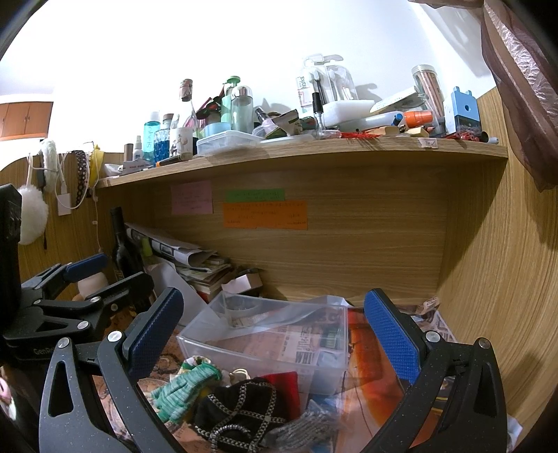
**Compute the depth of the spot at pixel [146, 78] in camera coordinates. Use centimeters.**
About 54.8 cm from the camera.

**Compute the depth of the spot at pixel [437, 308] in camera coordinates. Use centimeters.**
About 35.3 cm from the camera.

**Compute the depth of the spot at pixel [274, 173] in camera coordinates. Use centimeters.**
About 45.9 cm from the camera.

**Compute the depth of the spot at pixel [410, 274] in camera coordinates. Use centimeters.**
About 40.1 cm from the camera.

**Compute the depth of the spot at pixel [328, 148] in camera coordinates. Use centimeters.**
About 21.2 cm from the camera.

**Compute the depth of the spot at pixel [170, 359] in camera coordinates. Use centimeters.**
About 31.7 cm from the camera.

